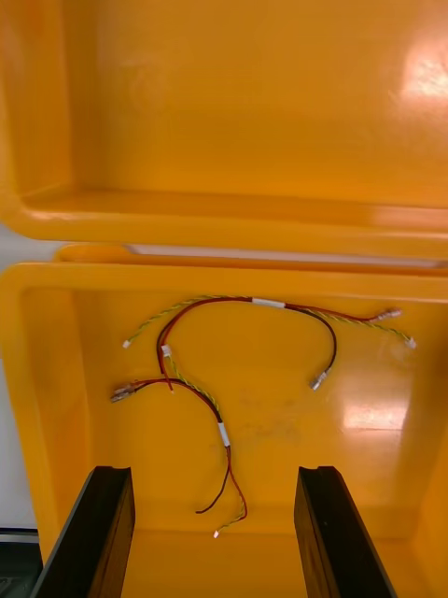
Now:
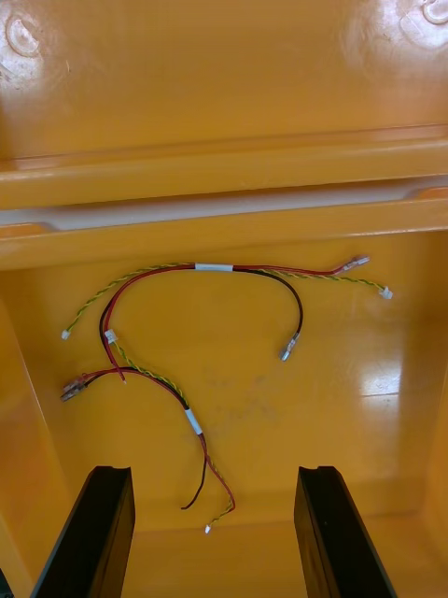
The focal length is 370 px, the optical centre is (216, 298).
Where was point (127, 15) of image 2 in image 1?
[235, 90]
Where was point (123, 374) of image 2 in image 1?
[171, 384]
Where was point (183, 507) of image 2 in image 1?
[198, 511]
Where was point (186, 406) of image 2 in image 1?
[219, 420]
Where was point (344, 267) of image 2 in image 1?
[379, 317]
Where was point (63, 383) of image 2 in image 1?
[114, 386]
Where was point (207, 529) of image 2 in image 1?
[216, 534]
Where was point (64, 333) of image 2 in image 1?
[126, 342]
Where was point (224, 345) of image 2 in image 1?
[264, 370]
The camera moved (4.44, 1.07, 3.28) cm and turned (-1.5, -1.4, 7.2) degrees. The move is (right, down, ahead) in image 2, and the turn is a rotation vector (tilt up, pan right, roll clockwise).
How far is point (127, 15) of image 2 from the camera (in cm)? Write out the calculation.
Same point in image 1: (235, 90)
Lens distortion: too large to triangulate
Estimated depth ~ 17.9 cm
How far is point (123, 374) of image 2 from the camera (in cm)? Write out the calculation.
Same point in image 1: (171, 384)
Lens distortion: small
With the camera's turn undone = (171, 384) rotated by (1.5, 1.4, -7.2) degrees = (191, 378)
Parallax in x = 191 - 123 = 68 px
Pixels from centre = 191 - 216 = -25 px
Depth = (focal length * move right - pixels from centre * move ahead) / parallax = (370 * 4.44 - (-25) * 3.28) / 68 = (1642.8 - (-82)) / 68 = 1724.8 / 68 = 25.4 cm
